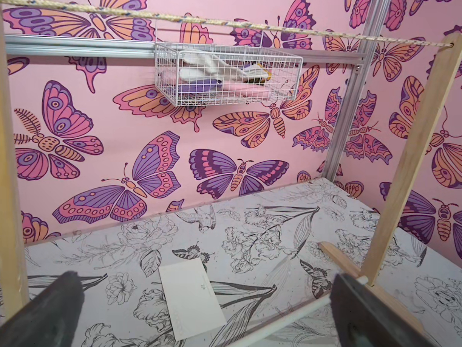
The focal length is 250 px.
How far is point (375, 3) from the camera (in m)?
0.736
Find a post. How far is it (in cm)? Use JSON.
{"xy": [447, 61], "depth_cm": 36.5}
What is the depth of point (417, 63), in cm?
68.3
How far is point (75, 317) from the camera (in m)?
0.092
